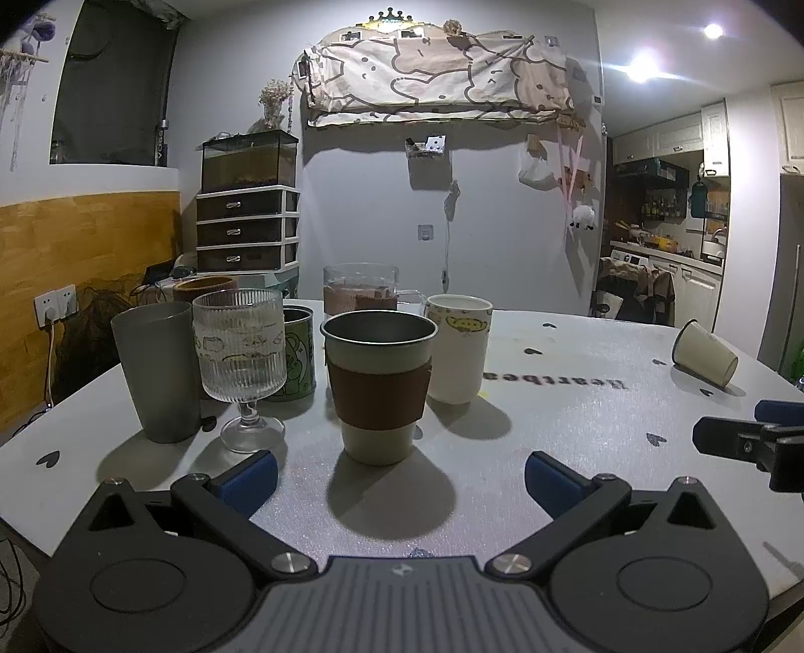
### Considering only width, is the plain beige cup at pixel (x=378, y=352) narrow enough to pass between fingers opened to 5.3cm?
No

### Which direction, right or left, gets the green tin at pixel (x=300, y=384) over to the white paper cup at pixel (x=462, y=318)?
Right

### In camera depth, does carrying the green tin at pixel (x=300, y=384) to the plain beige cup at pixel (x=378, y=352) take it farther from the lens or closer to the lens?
Closer

